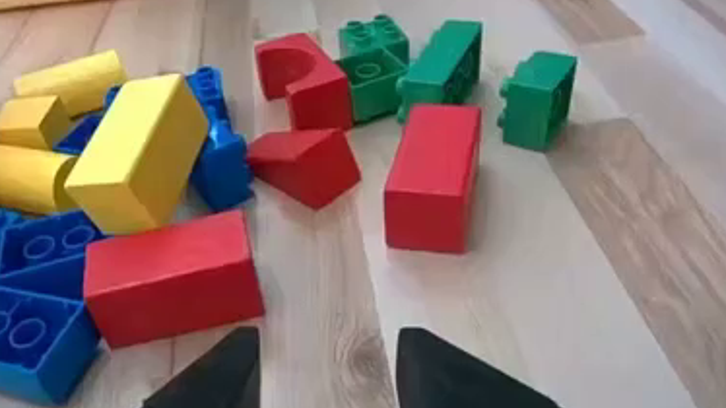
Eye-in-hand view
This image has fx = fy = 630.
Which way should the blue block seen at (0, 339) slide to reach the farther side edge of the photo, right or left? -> right
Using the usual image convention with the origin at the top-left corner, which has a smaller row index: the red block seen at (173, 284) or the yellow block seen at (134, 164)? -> the yellow block
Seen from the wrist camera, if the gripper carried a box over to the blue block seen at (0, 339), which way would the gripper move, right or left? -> left
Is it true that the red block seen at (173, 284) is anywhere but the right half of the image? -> yes
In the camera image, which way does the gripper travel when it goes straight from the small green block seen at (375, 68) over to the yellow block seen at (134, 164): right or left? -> left
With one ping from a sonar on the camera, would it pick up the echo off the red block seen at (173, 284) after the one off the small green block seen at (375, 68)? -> no
